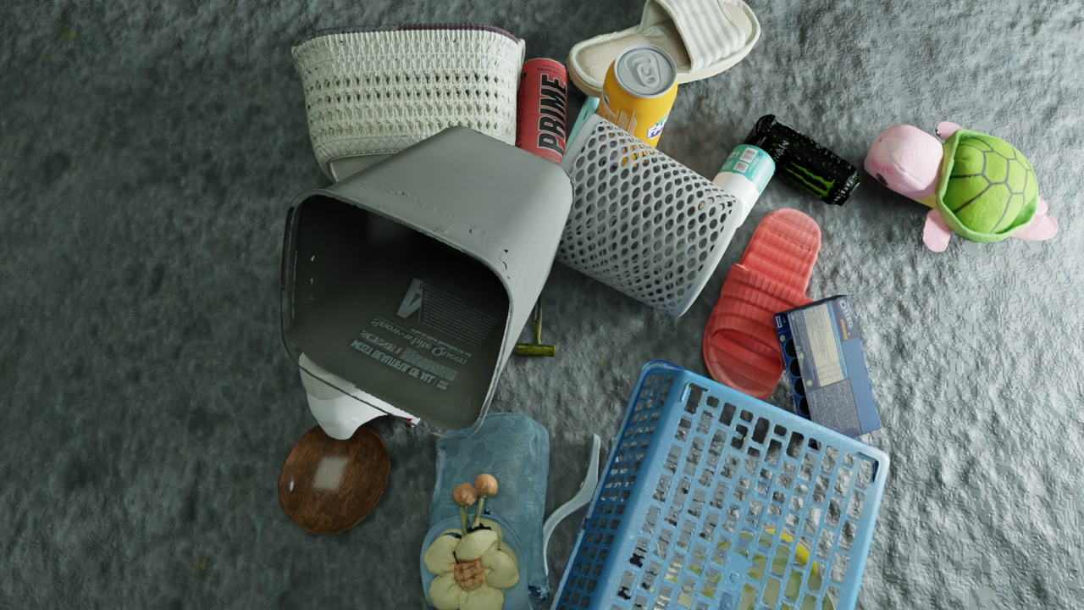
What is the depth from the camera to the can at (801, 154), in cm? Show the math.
Opposite edges: (752, 129), (852, 192)
True size across the view: about 14.1 cm
Apparent size = sqrt((852 - 752)^2 + (192 - 129)^2) = 118 px
Focal length: about 780 px
Distance from the camera = focal length * true size / apparent size = 780 * 14.1 / 118 = 93.2 cm
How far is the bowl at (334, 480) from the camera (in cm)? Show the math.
Opposite edges: (278, 480), (388, 480)
True size across the view: about 10.9 cm
Apparent size = 388 - 278 = 110 px
Distance from the camera = focal length * true size / apparent size = 780 * 10.9 / 110 = 77.3 cm
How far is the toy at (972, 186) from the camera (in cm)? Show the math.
Opposite edges: (867, 172), (1033, 172)
True size across the view: about 19.5 cm
Apparent size = 1033 - 867 = 166 px
Distance from the camera = focal length * true size / apparent size = 780 * 19.5 / 166 = 91.6 cm
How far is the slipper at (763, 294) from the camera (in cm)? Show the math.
Opposite edges: (799, 210), (728, 387)
True size across the view: about 21.0 cm
Apparent size = sqrt((799 - 728)^2 + (387 - 210)^2) = 191 px
Distance from the camera = focal length * true size / apparent size = 780 * 21.0 / 191 = 85.8 cm
